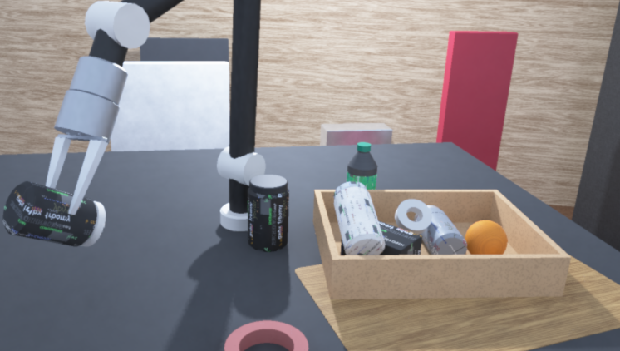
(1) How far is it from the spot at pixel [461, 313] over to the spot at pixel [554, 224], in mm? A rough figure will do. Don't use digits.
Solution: Four hundred sixty-six millimetres.
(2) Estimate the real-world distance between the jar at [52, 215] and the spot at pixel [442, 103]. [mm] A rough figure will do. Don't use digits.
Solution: One thousand six hundred fifty-four millimetres.
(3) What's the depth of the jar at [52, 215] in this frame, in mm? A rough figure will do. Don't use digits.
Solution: Seven hundred fifty-six millimetres.
